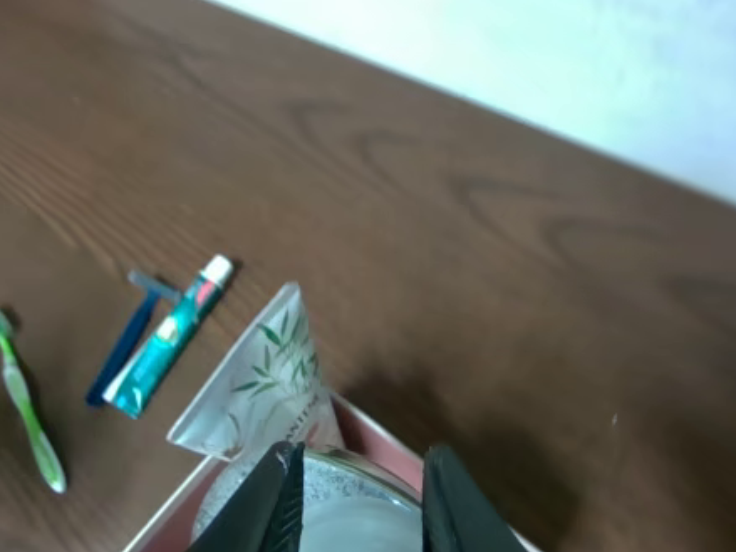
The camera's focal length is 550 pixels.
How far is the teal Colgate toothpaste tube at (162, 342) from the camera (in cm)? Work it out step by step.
Physical size ~ 14.2 cm
Opposite edges: (119, 407), (220, 257)
Size in the image = sqrt((220 - 119)**2 + (407 - 257)**2) = 181 px
Depth = focal length * physical size / size in the image = 550 * 14.2 / 181 = 43.1 cm
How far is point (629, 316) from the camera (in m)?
0.42
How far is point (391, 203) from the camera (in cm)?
49.5
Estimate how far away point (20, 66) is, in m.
0.65
